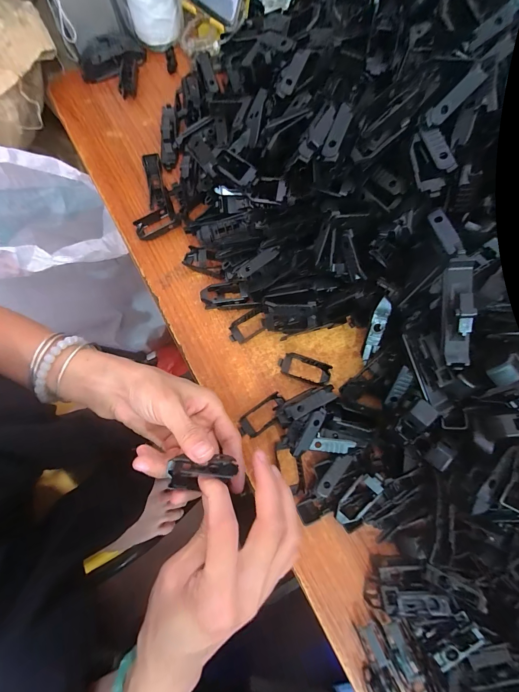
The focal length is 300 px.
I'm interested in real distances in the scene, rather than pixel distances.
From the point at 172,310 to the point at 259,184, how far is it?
0.479ft

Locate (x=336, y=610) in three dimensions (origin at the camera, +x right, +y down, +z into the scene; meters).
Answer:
(0.064, 0.220, 0.250)

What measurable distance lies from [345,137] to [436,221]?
0.097 meters

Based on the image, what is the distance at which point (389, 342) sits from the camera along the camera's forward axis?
281 millimetres

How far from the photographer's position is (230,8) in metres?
0.334

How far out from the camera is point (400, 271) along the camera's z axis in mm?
279

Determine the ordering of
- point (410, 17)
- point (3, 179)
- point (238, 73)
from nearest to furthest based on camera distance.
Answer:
point (410, 17)
point (238, 73)
point (3, 179)

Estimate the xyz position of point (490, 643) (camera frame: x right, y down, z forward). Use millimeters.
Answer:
(166, 213, 215)

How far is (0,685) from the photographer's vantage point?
0.126 meters

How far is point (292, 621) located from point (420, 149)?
2.408ft

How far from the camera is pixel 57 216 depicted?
0.536 metres

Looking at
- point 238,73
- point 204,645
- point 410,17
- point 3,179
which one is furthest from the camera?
point 3,179

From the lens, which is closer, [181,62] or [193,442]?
[193,442]

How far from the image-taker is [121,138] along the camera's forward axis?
35.2 cm

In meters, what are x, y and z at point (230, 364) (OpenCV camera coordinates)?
(-0.029, 0.018, 0.296)

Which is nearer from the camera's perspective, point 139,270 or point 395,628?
point 395,628

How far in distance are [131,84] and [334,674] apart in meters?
0.897

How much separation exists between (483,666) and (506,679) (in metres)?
0.013

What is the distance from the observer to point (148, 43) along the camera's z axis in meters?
0.376

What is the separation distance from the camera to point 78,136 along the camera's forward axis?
347 mm

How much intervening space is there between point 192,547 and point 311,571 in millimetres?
124

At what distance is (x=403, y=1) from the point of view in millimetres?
236

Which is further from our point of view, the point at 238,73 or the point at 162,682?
the point at 238,73
